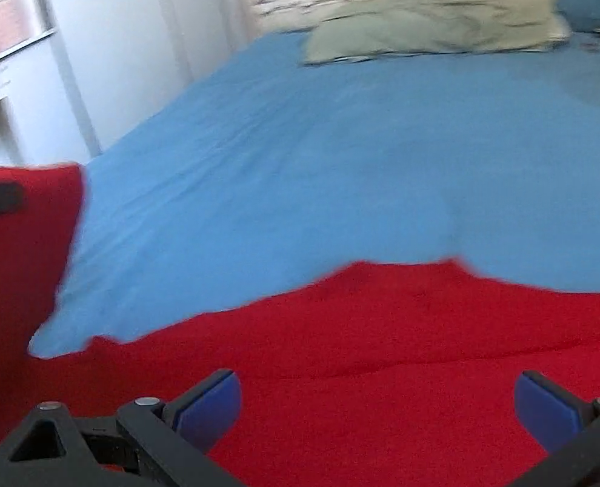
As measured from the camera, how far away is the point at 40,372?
1.222 feet

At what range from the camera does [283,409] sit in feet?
0.915

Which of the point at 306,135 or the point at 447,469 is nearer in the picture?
the point at 447,469

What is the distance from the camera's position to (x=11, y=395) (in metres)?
0.353

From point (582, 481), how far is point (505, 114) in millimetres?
627

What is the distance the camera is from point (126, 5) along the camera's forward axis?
1.092m

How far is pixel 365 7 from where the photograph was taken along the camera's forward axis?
3.457 ft

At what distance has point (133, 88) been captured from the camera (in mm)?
1165

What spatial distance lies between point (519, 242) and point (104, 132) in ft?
3.411

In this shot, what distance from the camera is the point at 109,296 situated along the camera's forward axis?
0.448 metres

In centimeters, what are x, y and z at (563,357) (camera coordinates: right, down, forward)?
(16.7, 7.2, 24.6)

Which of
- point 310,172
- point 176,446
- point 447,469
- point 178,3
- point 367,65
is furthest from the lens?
point 178,3

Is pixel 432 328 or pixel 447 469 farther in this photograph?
pixel 432 328

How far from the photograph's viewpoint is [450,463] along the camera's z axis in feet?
0.706

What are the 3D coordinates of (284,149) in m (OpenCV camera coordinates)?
(-0.024, -0.135, 0.644)

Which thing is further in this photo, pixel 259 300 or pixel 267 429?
pixel 259 300

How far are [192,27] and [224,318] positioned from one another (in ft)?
4.349

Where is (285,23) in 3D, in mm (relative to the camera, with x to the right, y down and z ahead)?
(-73, -733, 1383)

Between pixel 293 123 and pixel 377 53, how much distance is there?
395 millimetres

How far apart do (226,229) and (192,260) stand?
0.057 meters

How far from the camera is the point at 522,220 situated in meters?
0.382

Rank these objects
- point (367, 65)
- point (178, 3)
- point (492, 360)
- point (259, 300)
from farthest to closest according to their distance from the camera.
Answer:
point (178, 3)
point (367, 65)
point (259, 300)
point (492, 360)

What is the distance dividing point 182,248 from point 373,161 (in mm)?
253
